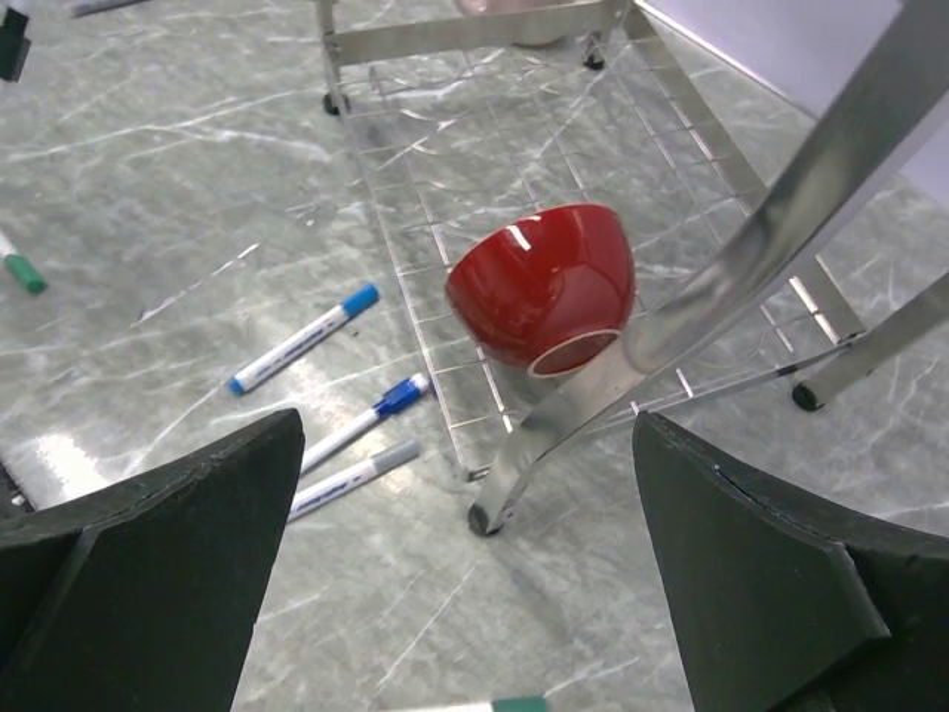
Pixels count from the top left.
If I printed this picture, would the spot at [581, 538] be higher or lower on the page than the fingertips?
lower
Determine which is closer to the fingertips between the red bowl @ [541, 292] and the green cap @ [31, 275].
the red bowl
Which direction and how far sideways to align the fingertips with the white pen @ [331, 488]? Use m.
0.091 meters left
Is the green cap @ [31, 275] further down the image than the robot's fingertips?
no
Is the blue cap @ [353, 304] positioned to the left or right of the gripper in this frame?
left
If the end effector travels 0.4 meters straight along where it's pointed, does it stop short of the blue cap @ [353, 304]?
no
